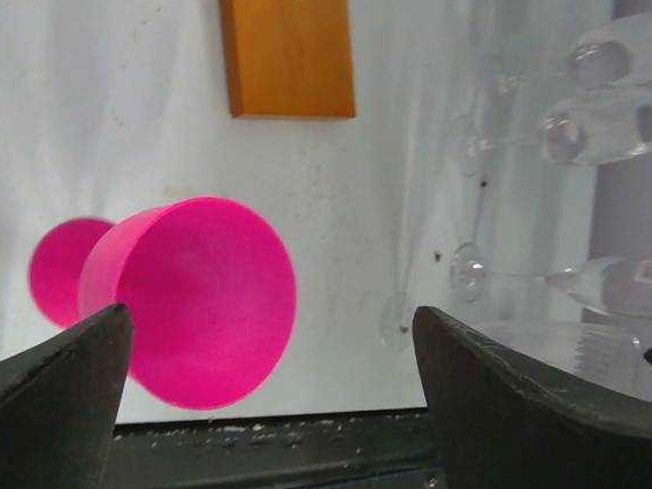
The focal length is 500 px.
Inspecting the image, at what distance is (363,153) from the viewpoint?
0.479 m

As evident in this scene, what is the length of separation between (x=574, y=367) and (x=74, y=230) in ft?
1.202

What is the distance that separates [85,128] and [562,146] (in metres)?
0.432

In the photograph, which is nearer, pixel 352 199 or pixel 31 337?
pixel 31 337

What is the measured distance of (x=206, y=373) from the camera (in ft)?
0.717

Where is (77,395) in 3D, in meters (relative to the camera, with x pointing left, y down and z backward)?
(0.053, 0.032, -0.100)

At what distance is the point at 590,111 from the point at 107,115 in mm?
424

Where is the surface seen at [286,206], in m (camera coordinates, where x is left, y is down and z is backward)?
(0.034, -0.032, -0.418)

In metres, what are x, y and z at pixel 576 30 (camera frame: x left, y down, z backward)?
(-0.372, -0.320, -0.782)

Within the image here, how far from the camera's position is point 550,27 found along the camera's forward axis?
72.6cm

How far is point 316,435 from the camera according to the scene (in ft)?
1.456

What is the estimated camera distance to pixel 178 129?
35.0 centimetres

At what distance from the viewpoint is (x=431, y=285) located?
0.558 meters

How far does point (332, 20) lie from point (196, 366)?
1.056 feet

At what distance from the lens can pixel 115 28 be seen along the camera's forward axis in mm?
317

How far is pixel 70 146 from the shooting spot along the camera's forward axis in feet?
0.984

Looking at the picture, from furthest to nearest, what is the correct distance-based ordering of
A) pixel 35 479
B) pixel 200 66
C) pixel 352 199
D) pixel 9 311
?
pixel 352 199 → pixel 200 66 → pixel 9 311 → pixel 35 479

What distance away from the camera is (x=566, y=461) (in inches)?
2.82

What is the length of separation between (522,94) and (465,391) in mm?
656

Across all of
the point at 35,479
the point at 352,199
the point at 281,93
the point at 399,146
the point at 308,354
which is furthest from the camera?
the point at 399,146

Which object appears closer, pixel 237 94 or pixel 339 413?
pixel 237 94

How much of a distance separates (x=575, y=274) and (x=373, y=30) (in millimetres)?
307

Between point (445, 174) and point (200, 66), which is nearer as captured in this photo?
point (200, 66)
